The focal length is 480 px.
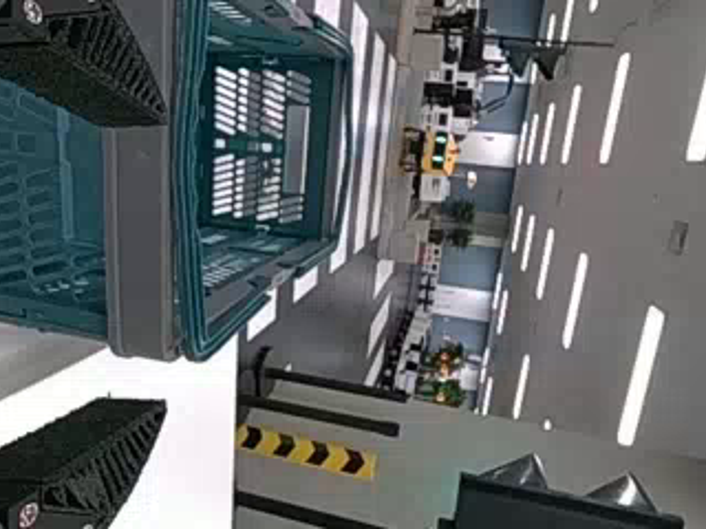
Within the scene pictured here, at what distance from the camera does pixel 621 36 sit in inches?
232.81

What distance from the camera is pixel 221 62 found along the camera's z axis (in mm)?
489

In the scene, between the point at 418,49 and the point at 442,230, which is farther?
the point at 442,230

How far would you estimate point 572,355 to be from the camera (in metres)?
5.938

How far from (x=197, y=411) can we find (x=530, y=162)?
10.276 meters

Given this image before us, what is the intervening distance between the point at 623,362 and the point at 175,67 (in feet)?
16.251

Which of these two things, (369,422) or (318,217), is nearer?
(318,217)

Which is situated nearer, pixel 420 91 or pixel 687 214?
pixel 687 214

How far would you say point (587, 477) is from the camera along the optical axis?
253.5 cm

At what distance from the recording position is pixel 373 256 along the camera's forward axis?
6399 mm

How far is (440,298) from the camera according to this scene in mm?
11276

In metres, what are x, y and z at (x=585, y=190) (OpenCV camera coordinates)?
(3.164, -1.008, 6.536)

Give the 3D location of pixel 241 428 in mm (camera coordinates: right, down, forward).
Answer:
(-609, 899, 2602)

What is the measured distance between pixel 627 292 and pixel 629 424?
1.249 m

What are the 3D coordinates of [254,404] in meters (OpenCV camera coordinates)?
(-0.522, 0.745, 2.532)

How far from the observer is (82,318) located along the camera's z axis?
23.6cm

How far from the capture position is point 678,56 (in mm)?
4211

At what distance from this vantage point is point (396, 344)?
33.867 feet

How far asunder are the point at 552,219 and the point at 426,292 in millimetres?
3777

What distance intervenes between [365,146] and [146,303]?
4818 mm

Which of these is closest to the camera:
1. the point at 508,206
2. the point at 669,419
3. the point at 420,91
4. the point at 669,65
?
the point at 669,419

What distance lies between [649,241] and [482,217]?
22.386 ft

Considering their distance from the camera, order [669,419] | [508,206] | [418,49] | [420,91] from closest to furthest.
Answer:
[669,419]
[418,49]
[420,91]
[508,206]
